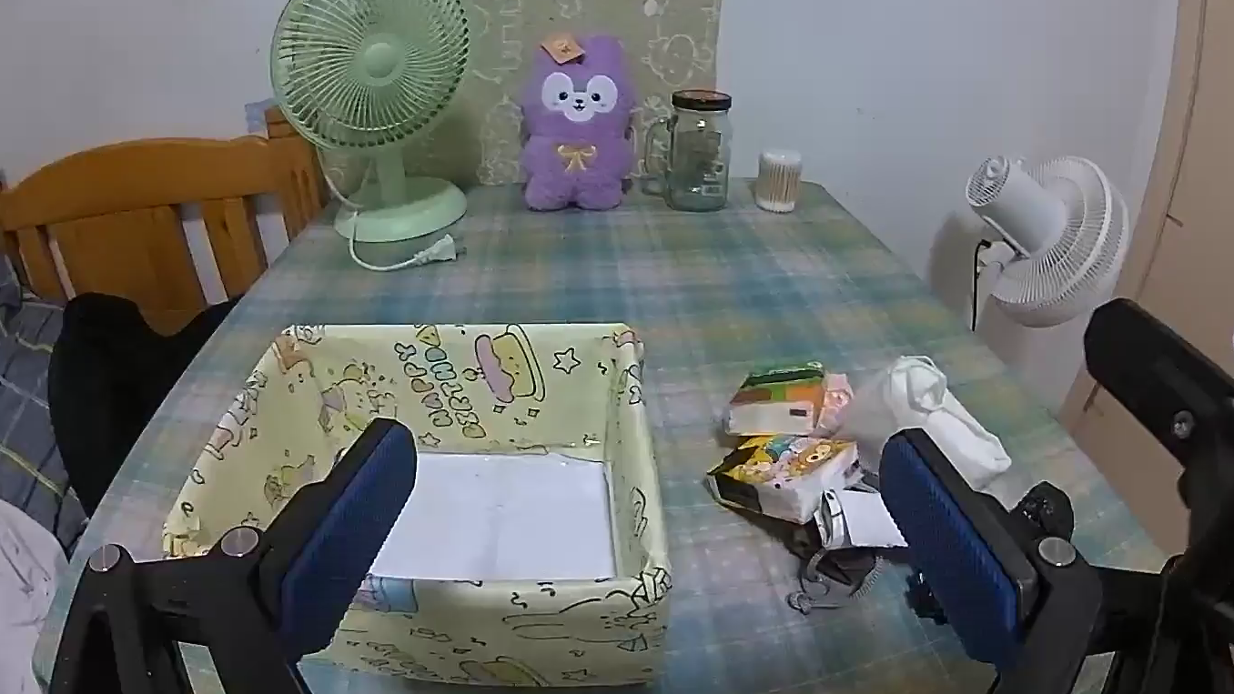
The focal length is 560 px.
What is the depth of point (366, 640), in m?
0.159
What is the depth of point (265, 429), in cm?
22.1
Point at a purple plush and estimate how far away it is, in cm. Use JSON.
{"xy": [574, 105], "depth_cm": 64.0}
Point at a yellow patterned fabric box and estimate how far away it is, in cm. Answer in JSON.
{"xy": [468, 389], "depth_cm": 28.8}
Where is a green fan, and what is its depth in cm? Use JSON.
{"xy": [367, 56], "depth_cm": 45.5}
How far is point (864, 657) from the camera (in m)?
0.204
